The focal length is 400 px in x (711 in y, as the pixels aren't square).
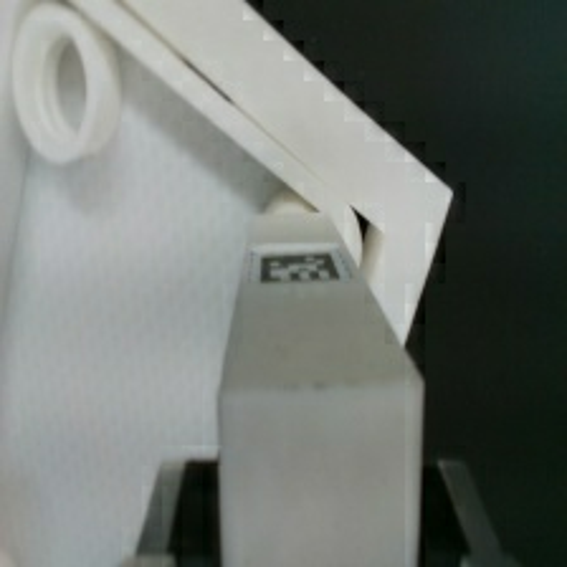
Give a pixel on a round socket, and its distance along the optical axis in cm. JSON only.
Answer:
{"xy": [64, 92], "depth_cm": 17.9}

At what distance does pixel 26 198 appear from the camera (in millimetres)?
188

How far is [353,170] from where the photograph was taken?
161 mm

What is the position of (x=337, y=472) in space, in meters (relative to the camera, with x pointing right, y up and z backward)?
(0.008, -0.018, -0.064)

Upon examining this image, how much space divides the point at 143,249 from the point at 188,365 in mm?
39

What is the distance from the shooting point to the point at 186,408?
0.203m

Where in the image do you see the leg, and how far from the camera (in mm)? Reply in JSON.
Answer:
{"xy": [317, 418], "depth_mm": 63}

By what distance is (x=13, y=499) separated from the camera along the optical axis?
8.28 inches

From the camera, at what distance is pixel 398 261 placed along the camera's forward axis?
0.165m

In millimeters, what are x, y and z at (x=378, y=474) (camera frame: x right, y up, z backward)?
(15, -18, -65)

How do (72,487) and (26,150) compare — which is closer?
(26,150)

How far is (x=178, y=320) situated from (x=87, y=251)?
0.046 metres

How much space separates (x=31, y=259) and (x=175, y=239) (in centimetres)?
7.0

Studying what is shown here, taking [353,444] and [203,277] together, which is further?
[203,277]

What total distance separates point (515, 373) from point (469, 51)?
92 millimetres

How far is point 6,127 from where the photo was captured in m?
0.173

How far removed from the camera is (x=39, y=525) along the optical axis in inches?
8.36

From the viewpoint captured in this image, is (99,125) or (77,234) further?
(77,234)

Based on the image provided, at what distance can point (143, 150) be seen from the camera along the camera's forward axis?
185 mm
